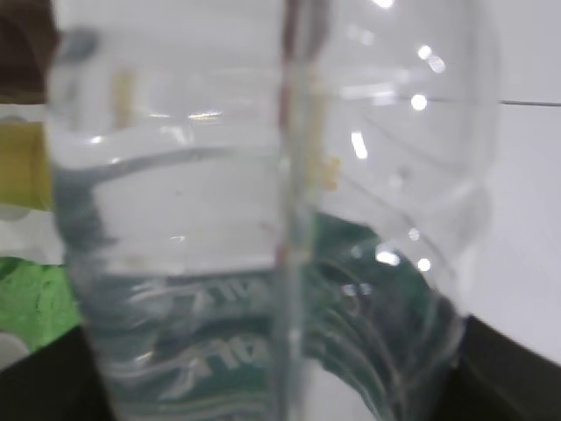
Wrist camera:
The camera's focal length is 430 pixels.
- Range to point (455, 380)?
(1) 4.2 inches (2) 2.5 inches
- 2
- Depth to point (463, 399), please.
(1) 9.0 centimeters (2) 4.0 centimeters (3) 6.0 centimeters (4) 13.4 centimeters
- 3
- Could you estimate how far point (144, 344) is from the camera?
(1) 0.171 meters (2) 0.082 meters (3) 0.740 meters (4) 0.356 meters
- 2
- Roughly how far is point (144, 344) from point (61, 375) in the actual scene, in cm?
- 1.8 centimeters
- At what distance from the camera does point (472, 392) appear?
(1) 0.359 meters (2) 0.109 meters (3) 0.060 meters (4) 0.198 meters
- 3
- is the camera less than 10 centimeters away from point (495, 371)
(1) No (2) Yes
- 2
